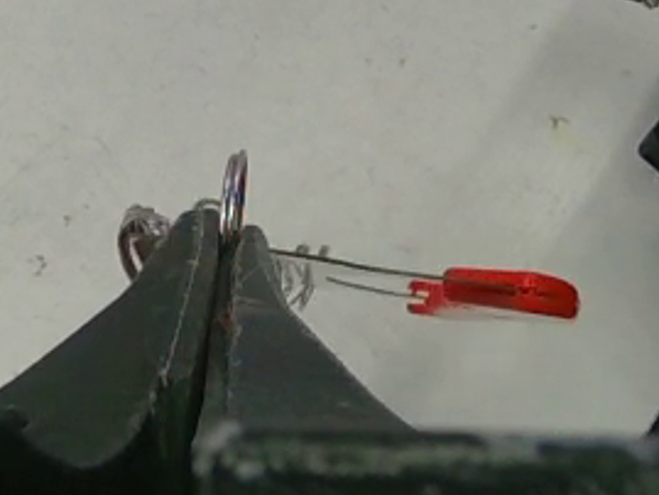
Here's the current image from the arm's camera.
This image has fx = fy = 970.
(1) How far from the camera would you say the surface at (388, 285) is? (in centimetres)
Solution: 44.9 centimetres
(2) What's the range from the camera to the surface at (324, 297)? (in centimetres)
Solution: 44.8 centimetres
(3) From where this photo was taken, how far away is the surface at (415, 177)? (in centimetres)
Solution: 47.4 centimetres
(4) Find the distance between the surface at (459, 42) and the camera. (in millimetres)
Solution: 511 millimetres
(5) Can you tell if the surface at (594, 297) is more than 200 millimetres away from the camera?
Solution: yes
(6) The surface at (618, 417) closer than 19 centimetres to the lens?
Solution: no
